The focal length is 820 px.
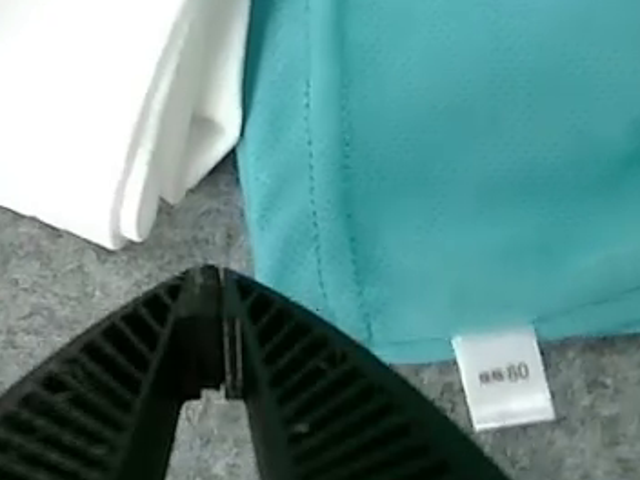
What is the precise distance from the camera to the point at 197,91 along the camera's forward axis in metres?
0.14

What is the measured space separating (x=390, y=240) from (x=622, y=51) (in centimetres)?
5.5

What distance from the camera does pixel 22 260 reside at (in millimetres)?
168

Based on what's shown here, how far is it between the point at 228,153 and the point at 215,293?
45mm

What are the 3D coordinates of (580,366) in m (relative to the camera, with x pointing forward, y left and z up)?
(0.173, -0.051, -0.025)

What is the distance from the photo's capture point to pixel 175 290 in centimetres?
12.4

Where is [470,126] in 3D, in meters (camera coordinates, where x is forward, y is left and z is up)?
(0.159, -0.028, 0.022)

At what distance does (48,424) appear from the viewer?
9.4 centimetres

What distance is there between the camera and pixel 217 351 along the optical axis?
12.0cm

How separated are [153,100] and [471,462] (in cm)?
7.3

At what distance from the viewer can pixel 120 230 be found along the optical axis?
14.0 centimetres

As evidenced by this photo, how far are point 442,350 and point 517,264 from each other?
2.3cm

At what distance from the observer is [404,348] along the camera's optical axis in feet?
0.56

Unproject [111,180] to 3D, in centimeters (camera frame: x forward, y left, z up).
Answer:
(13.3, 3.4, 1.0)

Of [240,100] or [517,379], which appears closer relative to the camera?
[240,100]

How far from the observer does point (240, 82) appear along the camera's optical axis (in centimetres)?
14.6

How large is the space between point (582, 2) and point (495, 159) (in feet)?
0.11

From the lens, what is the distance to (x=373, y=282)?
0.17 meters

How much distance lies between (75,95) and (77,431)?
59 millimetres
